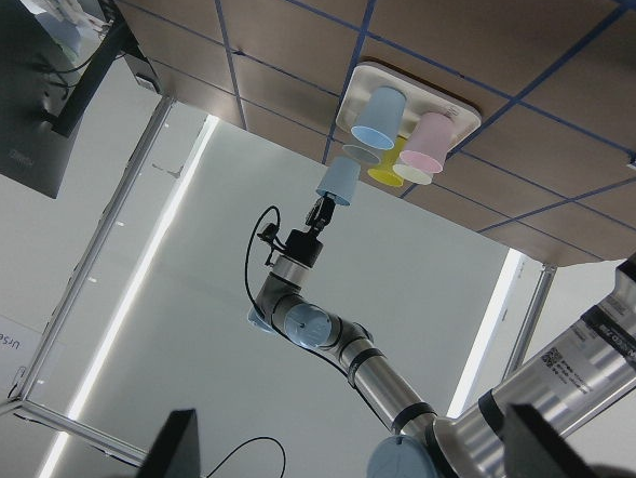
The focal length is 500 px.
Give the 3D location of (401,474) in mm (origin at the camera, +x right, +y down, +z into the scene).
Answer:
(98, 277, 594)

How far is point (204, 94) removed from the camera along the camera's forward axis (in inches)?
49.89

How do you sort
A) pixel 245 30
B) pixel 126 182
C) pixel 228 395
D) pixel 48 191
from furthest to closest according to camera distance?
pixel 228 395 > pixel 126 182 > pixel 48 191 > pixel 245 30

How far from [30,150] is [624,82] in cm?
115.6

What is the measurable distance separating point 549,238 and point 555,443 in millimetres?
1218

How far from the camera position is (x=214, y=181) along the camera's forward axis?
8.257ft

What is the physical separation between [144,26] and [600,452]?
2612 millimetres

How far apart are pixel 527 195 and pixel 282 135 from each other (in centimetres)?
62.5

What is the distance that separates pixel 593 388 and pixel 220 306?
208.2 centimetres

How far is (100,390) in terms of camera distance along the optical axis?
7.803ft

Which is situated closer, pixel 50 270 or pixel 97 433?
pixel 97 433

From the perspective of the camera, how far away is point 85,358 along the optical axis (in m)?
2.388

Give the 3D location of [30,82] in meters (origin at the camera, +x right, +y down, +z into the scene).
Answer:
(-0.619, -0.336, 1.069)

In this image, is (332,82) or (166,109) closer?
(332,82)

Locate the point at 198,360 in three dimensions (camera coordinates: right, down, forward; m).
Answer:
(-0.579, 0.587, 2.423)

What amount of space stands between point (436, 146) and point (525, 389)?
16.55 inches

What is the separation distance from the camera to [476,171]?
1023 millimetres

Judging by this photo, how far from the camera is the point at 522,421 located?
0.437 ft

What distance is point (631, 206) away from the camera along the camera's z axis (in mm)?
885

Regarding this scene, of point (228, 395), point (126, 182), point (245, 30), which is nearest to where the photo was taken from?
point (245, 30)

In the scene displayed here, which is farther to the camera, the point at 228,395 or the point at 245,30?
the point at 228,395

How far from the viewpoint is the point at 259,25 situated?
822 millimetres

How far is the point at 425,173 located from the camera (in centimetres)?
90.9
